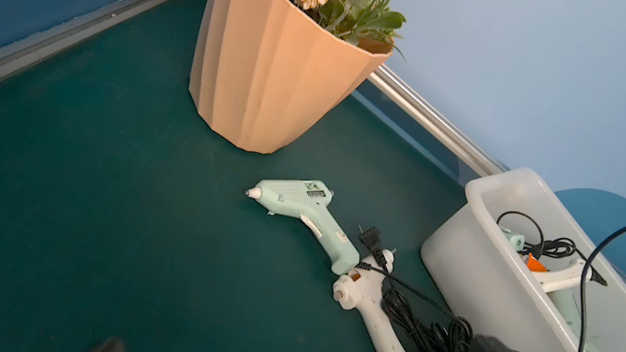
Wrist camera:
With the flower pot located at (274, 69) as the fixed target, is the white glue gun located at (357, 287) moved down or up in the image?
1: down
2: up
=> 2
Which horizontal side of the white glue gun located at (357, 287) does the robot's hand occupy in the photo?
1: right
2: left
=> 2
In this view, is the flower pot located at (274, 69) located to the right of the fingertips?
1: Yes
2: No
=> 2
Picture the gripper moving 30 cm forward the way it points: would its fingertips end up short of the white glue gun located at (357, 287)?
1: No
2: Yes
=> 1
